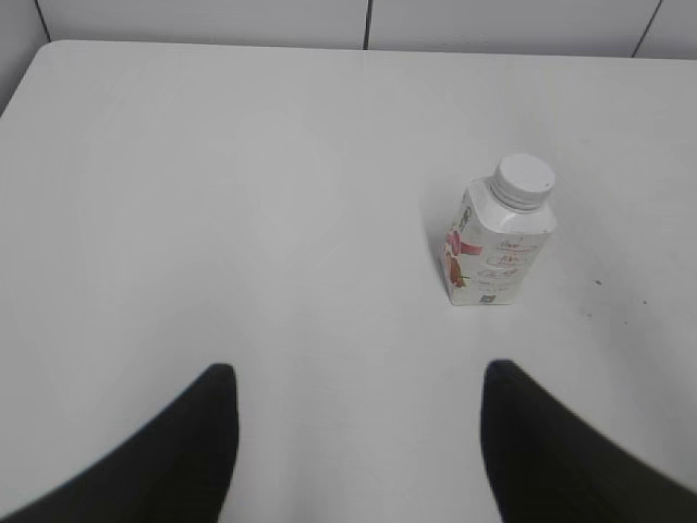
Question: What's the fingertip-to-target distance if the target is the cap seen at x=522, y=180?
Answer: 0.248 meters.

